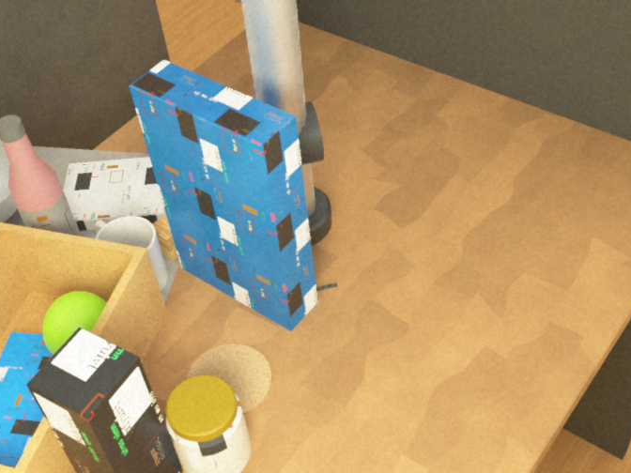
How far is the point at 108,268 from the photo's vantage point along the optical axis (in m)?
1.047

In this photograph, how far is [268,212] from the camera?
0.918 metres

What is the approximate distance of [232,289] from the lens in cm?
109.2

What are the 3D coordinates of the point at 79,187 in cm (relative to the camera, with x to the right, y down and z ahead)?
(-33.3, -7.0, 123.8)

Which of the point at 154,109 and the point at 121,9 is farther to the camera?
the point at 121,9

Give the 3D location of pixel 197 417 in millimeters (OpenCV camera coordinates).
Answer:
(-117, 180, 877)

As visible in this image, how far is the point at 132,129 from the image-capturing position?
1.348 m

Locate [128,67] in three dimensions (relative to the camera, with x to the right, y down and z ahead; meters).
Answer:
(-0.378, -0.342, 1.773)

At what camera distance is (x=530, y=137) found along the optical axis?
126.8cm

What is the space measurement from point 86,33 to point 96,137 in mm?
225

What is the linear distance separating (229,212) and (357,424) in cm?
27.3

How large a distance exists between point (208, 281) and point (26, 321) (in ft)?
0.768

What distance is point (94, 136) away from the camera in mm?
1774

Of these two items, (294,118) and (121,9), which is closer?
(294,118)

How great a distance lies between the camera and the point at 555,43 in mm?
1218

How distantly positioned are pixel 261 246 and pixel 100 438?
0.289 meters

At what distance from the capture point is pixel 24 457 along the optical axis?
838 mm

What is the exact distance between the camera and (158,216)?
1.194 meters

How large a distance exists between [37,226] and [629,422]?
115.0 cm

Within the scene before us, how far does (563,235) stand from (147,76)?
1.842ft
